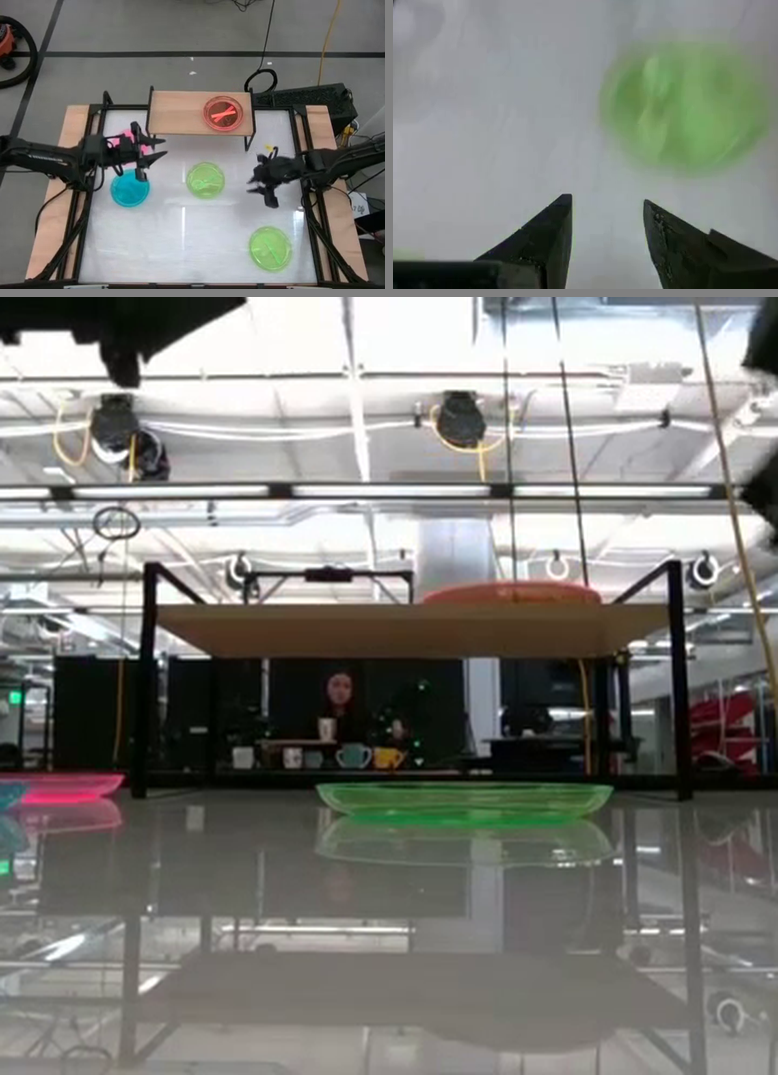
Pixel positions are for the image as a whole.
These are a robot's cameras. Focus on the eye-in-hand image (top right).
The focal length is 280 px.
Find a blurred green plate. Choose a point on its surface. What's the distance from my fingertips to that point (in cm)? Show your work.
Where the fingertips would meet: at (603, 203), depth ~ 10.9 cm
Blurred green plate: at (684, 108), depth ~ 27.4 cm
Forward = object depth - fingertip depth = 27.4 - 10.9 = 16.5 cm
Right of the fingertips ~ 9.6 cm
Down from the fingertips ~ -6.5 cm
Total distance = sqrt(forward**2 + right**2 + down**2) = sqrt(16.5**2 + 9.6**2 + (-6.5)**2) = 20.2 cm
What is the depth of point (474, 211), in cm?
25.9
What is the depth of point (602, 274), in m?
0.223
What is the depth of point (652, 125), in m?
0.270
